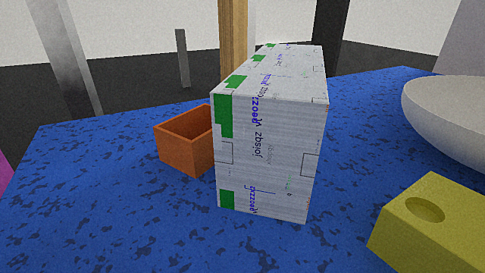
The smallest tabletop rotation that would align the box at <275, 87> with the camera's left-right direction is 75°.
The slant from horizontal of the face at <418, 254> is 90°.
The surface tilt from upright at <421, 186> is 90°.
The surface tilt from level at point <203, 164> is 90°.
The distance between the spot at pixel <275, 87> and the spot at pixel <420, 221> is 4.7 inches.
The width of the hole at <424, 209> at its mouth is 0.8 inches.
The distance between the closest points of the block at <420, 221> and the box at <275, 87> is 1.7 inches.
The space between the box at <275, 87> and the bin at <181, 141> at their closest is 0.3 inches.
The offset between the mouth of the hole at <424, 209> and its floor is 0.2 inches.
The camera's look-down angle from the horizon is 30°.
